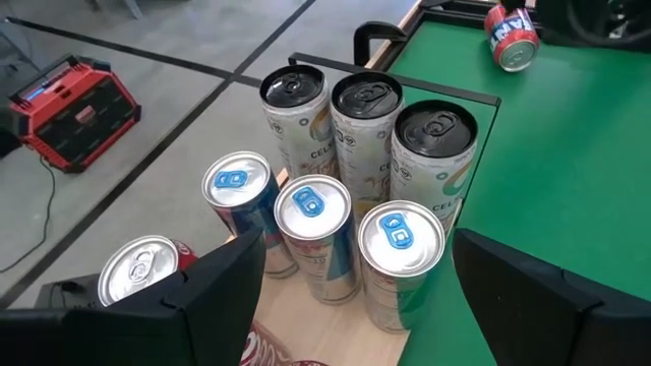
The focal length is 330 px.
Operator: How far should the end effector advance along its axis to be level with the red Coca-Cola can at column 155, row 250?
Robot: 10.2 cm along the approach axis.
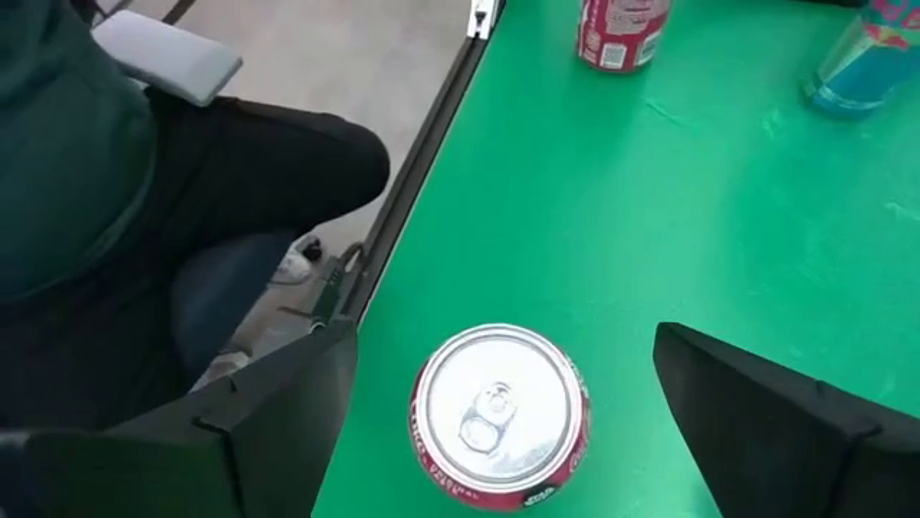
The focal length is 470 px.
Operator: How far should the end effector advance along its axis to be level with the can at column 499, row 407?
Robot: 2.5 cm along the approach axis.
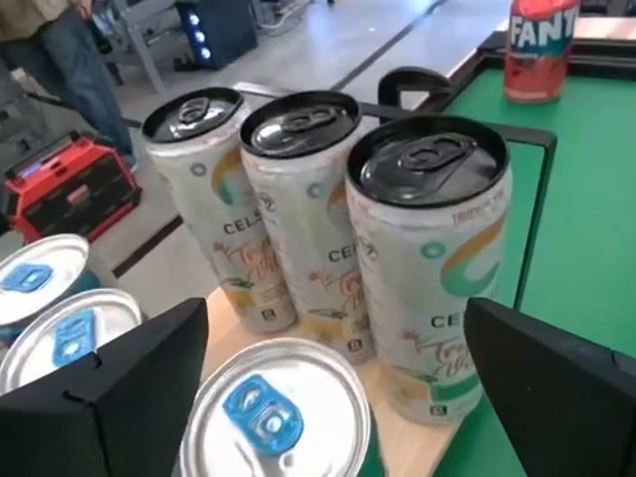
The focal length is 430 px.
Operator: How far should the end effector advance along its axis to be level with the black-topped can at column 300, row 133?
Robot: 9.0 cm along the approach axis.
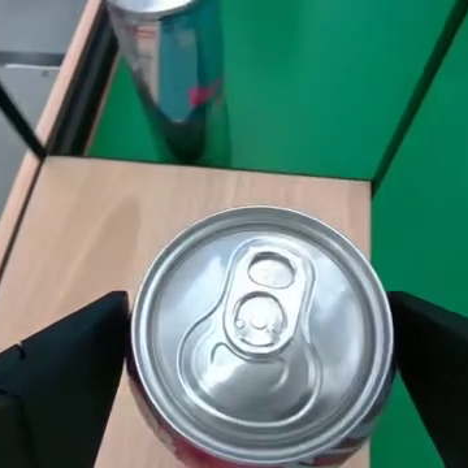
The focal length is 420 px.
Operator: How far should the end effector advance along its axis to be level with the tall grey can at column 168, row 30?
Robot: 11.8 cm along the approach axis.
